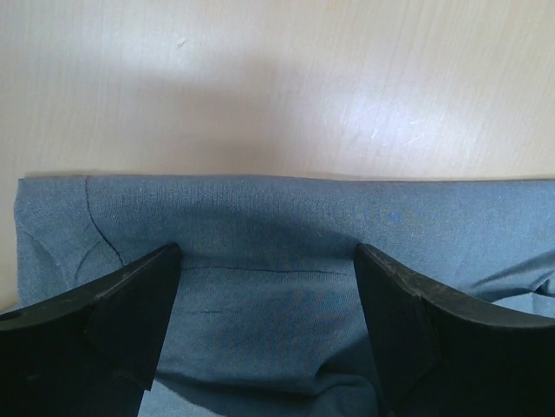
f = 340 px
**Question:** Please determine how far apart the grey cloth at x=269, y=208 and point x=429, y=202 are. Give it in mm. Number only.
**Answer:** 75

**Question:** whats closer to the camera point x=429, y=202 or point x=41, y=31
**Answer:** point x=41, y=31

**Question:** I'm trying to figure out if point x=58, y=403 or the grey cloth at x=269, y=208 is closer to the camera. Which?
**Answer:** point x=58, y=403

